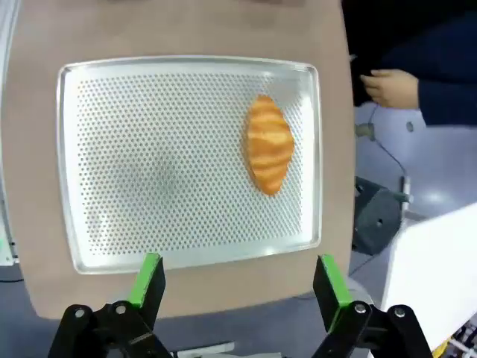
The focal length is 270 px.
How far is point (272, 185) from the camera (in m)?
0.39
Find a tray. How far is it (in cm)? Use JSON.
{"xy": [150, 150], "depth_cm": 36.4}
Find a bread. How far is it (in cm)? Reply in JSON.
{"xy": [269, 143], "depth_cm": 36.3}
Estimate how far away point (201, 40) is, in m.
0.37
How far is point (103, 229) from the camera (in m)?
0.36
